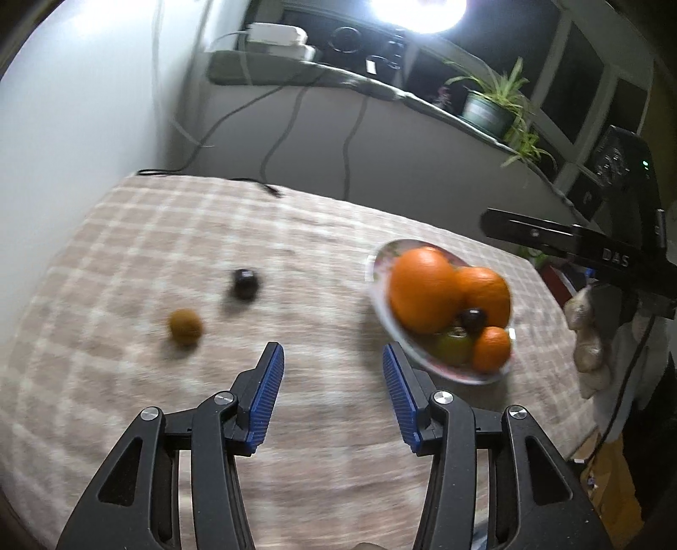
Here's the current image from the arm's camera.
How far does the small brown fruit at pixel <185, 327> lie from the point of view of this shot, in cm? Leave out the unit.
15.1
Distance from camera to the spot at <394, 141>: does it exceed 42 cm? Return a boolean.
true
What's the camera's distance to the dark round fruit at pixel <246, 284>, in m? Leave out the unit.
0.199
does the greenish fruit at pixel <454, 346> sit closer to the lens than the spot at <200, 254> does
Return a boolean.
true
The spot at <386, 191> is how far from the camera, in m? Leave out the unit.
0.641
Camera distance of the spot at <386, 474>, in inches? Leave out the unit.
5.2
